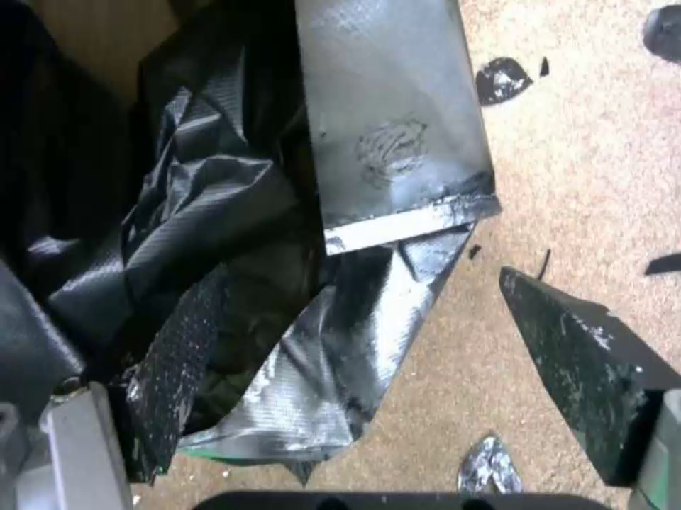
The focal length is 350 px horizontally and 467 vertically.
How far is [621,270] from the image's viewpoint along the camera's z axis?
33.5 centimetres

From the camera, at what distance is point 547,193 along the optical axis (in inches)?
14.72

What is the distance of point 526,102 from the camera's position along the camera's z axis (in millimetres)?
410

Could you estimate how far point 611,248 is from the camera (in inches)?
13.52

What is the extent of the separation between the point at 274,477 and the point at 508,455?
9.17 inches

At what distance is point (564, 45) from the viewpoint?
0.420 metres

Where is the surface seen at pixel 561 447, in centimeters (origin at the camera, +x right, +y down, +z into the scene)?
(19.5, 12.8, 30.9)

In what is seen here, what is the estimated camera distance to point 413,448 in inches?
13.28

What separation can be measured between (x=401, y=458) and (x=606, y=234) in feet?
0.876

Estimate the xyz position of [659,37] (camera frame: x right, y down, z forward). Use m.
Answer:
(0.360, -0.189, 0.394)

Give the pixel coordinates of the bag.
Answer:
[213, 213]

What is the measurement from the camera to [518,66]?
427mm

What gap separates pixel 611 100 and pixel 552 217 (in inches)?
5.10

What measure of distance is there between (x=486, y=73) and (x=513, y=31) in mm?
59

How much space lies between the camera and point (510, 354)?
0.339 metres
